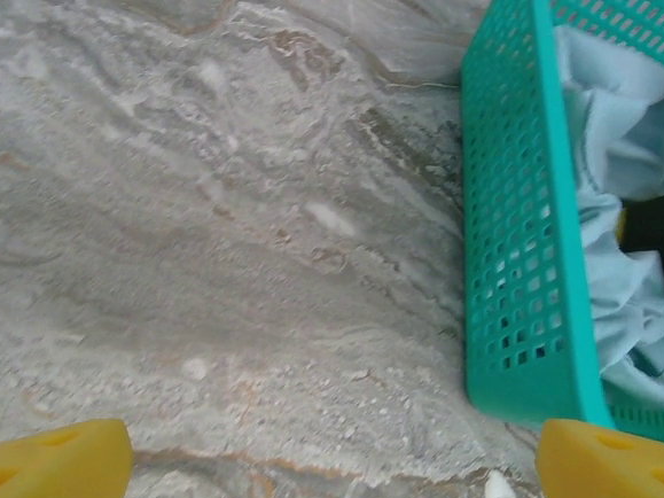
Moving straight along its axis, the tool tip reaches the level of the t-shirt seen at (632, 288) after 14.2 centimeters.
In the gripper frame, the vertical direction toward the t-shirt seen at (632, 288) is down.
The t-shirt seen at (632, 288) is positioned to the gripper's right.
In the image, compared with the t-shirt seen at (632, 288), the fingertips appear lower.
